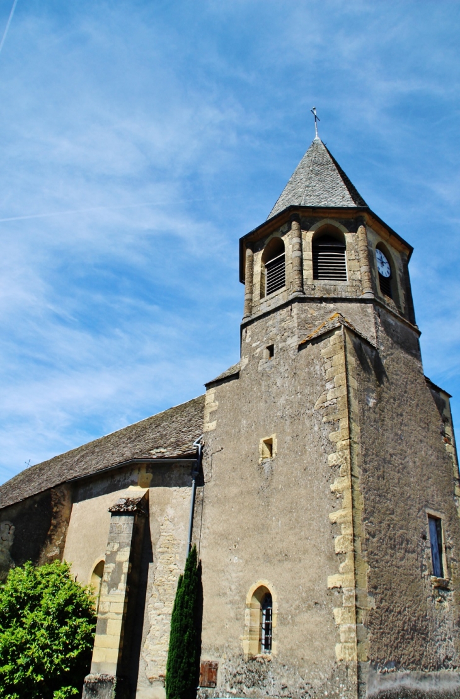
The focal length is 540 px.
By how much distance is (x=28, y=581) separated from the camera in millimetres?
12492

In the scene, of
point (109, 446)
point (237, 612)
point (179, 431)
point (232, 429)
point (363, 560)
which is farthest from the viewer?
point (109, 446)

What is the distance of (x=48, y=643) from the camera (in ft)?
37.3

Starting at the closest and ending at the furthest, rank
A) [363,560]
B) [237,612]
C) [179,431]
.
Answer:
1. [363,560]
2. [237,612]
3. [179,431]

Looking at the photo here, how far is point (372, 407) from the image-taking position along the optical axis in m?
10.7

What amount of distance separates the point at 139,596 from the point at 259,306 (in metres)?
7.30

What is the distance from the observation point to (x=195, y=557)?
1162cm

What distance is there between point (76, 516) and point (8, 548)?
1.90 meters

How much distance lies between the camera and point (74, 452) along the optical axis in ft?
75.9

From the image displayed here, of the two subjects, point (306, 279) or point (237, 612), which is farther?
point (306, 279)

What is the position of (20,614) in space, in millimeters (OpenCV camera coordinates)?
(-4660, 5907, 12016)

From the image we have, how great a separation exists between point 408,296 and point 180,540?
27.6 feet

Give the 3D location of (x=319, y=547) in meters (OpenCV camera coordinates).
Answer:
(1.55, 3.45, 9.41)

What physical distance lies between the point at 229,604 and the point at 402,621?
3348 millimetres

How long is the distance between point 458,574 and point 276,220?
9.26 m

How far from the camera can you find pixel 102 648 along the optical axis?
11.2m

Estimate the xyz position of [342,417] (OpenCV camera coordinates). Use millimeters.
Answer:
(2090, 1259, 10039)

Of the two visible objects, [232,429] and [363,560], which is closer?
[363,560]

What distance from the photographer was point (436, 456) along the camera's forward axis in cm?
1212

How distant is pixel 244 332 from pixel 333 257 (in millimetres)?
2881

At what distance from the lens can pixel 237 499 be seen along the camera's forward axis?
1152 cm

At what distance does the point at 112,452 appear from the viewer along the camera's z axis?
17.7 meters

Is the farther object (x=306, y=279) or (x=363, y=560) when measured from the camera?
(x=306, y=279)
